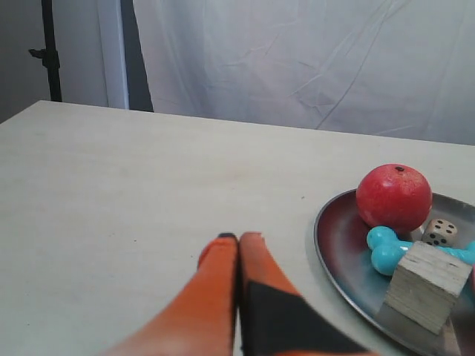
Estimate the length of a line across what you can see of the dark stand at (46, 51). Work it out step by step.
Physical size ≈ 4.9 cm
Endpoints: (31, 53), (56, 50)
Apparent size = √((56 - 31)² + (53 - 50)²) = 25 px
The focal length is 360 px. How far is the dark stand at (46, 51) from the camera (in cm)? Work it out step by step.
Depth = focal length × physical size / apparent size = 360 × 4.9 / 25 = 70.6 cm
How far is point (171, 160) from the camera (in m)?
0.561
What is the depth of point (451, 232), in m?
0.413
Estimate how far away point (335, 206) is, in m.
0.462
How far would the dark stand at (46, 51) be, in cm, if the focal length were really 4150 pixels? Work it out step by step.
Depth = focal length × physical size / apparent size = 4150 × 4.9 / 25 = 813.4 cm
